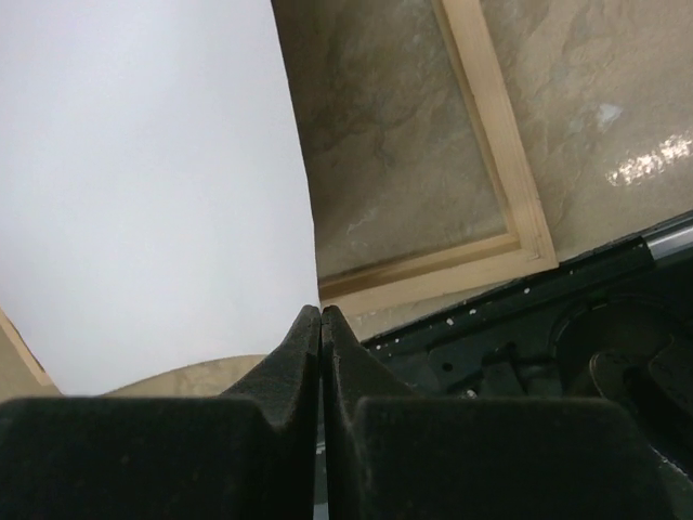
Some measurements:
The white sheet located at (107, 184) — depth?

Approximately 12.4 inches.

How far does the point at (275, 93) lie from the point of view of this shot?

Approximately 10.0 inches.

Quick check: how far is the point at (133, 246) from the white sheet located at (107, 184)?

Approximately 1.8 inches.

